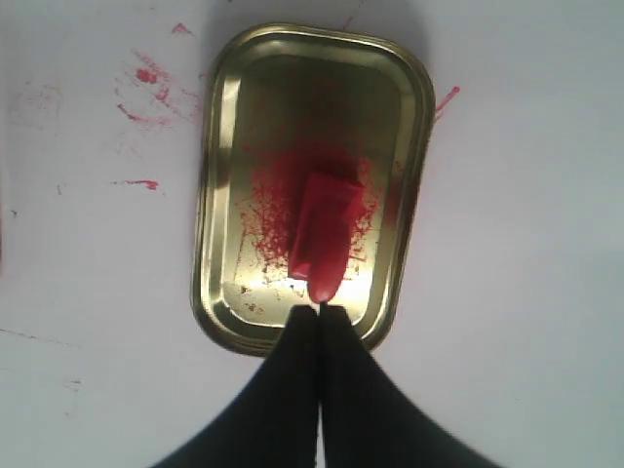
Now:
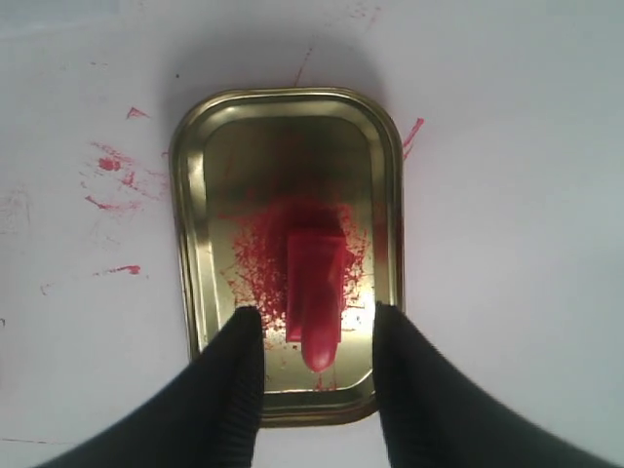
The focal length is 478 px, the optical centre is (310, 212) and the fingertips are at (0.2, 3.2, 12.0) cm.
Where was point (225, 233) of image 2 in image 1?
[247, 165]
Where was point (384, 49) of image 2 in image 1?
[437, 10]
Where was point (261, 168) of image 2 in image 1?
[293, 107]
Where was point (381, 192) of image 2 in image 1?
[404, 152]
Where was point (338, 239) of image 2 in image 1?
[356, 190]
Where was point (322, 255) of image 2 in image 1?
[337, 202]
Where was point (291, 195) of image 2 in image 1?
[316, 139]
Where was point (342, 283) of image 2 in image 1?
[351, 233]
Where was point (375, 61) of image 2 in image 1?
[425, 21]
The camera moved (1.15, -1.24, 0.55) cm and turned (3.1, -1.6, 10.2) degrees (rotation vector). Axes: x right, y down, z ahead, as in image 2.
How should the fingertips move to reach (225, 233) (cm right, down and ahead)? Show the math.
Match in image 1: (247, 165)
Lens distortion: small
With the camera's turn undone = (247, 165) rotated by (-3.1, 1.6, -10.2) degrees = (256, 202)
Shift in x = 256 - 225 = 31 px
Pixels from centre = 256 - 310 = -54 px
Depth = (focal length · move right - pixels from centre · move ahead) / shift = (478 · 1.15 - (-54) · 0.55) / 31 = (549.7 - (-29.7)) / 31 = 579.4 / 31 = 18.7 cm
Right of the camera = (x - centre x) · depth / focal length = (225 - 310) · 18.7 / 478 = -3.3 cm
Down from the camera = (y - centre y) · depth / focal length = (233 - 212) · 18.7 / 478 = 0.8 cm
Offset = (right, down, depth) - fingertips = (-3.3, 0.8, 18.7) - (0.2, 3.2, 12.0) = (-3.5, -2.4, 6.7) cm
If I closed now, would that point be between the fingertips? no
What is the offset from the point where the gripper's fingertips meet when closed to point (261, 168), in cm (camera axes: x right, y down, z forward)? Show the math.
Match in image 1: (293, 107)
Lens distortion: small
With the camera's turn undone = (293, 107) rotated by (-3.1, 1.6, -10.2) degrees = (291, 137)
Shift in y = 137 - 168 = -31 px
Pixels from centre = 137 - 212 = -75 px
Depth = (focal length · move down - pixels from centre · move ahead) / shift = (478 · (-1.24) - (-75) · 0.55) / (-31) = (-592.72 - (-41.25)) / (-31) = -551.47 / (-31) = 17.8 cm
Right of the camera = (x - centre x) · depth / focal length = (261 - 310) · 17.8 / 478 = -1.8 cm
Down from the camera = (y - centre y) · depth / focal length = (168 - 212) · 17.8 / 478 = -1.6 cm
Offset = (right, down, depth) - fingertips = (-1.8, -1.6, 17.8) - (0.2, 3.2, 12.0) = (-2.0, -4.8, 5.8) cm
If I closed now, would that point be between the fingertips? no
